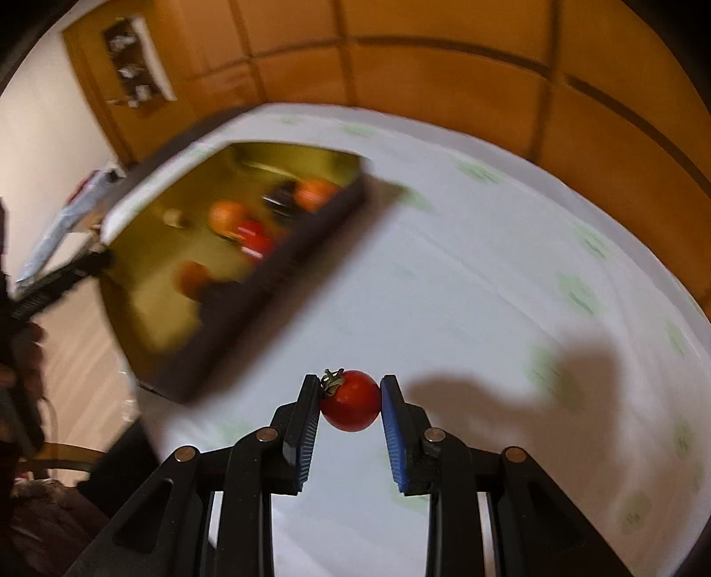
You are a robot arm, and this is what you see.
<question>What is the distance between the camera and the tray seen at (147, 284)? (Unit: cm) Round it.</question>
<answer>Somewhere near 27 cm.</answer>
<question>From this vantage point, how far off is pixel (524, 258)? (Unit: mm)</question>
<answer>It's roughly 220 mm from the lens.</answer>
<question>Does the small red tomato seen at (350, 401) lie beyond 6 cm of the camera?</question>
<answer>yes</answer>
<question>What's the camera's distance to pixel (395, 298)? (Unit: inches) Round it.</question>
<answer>Around 8 in.</answer>
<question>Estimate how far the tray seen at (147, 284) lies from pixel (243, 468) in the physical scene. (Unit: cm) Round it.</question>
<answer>Looks like 31 cm.</answer>
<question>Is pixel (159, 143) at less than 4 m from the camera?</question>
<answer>yes</answer>
